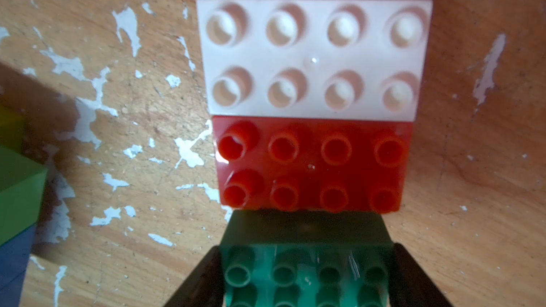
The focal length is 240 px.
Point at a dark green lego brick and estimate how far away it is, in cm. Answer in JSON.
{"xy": [304, 261], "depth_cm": 8.6}
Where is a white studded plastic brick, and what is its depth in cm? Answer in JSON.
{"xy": [299, 58], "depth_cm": 7.3}
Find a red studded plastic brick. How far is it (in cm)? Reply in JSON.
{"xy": [289, 165], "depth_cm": 8.3}
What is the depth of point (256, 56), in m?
0.073
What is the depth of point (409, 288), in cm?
7.7
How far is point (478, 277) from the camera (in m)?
0.141
